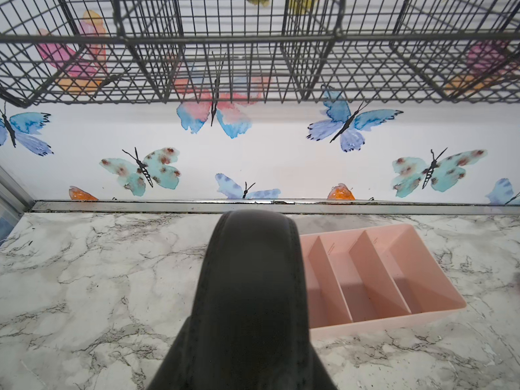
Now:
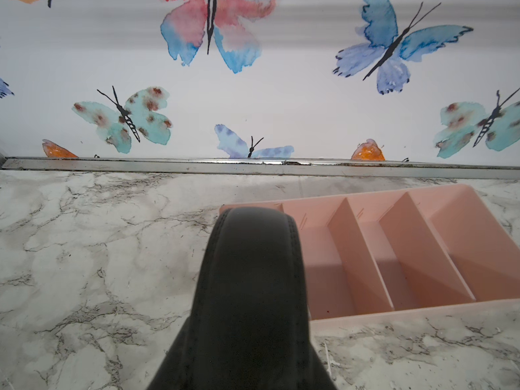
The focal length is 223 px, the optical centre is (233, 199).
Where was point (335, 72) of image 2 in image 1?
[308, 137]
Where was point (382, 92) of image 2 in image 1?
[345, 150]
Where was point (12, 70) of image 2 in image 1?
[56, 136]
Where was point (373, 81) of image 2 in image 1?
[337, 143]
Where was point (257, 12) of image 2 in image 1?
[248, 101]
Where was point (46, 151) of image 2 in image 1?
[71, 195]
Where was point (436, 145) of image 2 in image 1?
[394, 187]
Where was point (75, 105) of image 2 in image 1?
[102, 160]
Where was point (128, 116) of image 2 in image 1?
[145, 168]
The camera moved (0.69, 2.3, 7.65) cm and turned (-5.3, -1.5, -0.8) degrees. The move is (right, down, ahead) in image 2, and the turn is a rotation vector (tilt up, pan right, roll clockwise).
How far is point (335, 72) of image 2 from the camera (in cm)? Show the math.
Match in image 1: (308, 137)
Lens distortion: small, but non-square pixels can throw off triangulation
Depth ≈ 28.5 cm
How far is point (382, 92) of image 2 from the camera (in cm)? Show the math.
Match in image 1: (345, 150)
Lens distortion: small, but non-square pixels can throw off triangulation
Depth ≈ 30.2 cm
